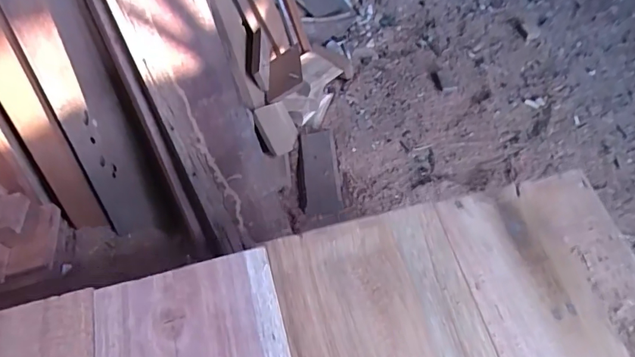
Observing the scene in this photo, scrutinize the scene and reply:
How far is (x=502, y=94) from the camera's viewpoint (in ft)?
4.938

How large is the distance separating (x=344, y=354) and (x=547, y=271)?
0.224 metres

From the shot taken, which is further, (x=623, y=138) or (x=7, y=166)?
(x=623, y=138)

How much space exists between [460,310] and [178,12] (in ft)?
2.602

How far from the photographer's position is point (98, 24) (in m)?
0.942

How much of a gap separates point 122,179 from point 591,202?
1.021m

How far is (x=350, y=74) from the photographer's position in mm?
1523

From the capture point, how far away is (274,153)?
1.414 metres

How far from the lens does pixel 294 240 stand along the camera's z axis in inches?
19.92

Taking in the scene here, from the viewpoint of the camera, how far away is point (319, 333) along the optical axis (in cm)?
45.9

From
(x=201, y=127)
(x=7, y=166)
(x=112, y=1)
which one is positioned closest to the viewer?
(x=112, y=1)

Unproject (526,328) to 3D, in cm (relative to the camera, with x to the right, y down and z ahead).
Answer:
(20.0, 14.4, 45.6)

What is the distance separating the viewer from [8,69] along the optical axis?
1.029 meters

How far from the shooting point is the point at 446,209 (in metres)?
0.524

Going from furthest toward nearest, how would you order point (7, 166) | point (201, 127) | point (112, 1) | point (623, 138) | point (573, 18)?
point (573, 18) > point (623, 138) > point (7, 166) > point (201, 127) > point (112, 1)

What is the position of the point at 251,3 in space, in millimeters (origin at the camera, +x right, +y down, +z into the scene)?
(-195, -514, 1394)

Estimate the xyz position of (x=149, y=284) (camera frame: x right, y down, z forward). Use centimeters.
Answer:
(-17.0, 10.7, 48.5)

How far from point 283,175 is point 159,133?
0.413 metres

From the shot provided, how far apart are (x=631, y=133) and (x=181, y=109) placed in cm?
131.1

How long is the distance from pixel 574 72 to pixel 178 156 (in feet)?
4.259

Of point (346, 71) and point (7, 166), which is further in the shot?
point (346, 71)

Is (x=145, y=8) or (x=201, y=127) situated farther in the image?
(x=201, y=127)

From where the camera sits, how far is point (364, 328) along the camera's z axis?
46.0 cm
